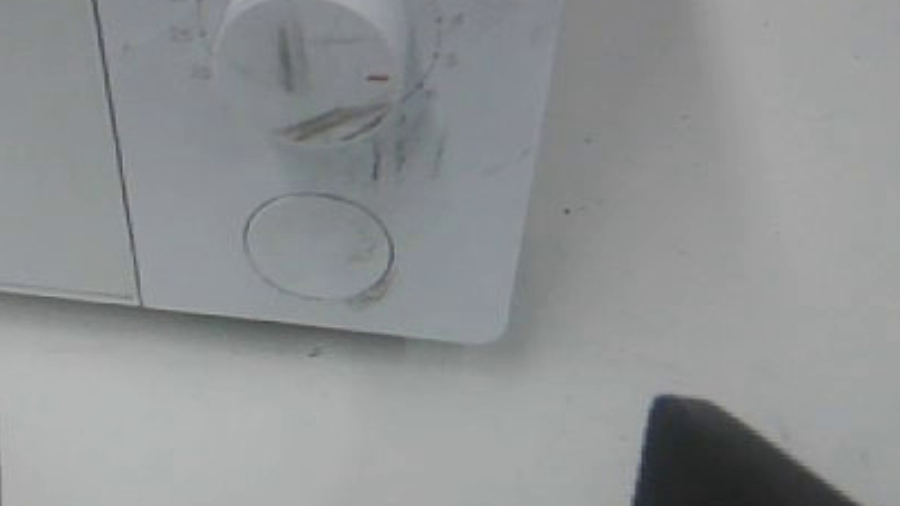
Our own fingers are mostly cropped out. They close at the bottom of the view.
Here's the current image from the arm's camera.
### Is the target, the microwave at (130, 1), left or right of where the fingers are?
Looks like left.

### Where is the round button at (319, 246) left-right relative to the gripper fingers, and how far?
Maybe 4 millimetres right.

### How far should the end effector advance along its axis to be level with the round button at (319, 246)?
Something like 141 millimetres.

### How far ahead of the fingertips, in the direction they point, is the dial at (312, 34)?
Roughly 100 millimetres ahead of the tips.

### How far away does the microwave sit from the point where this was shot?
Estimated at 226 millimetres.

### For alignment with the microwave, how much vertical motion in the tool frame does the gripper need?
Estimate: 28 millimetres up.

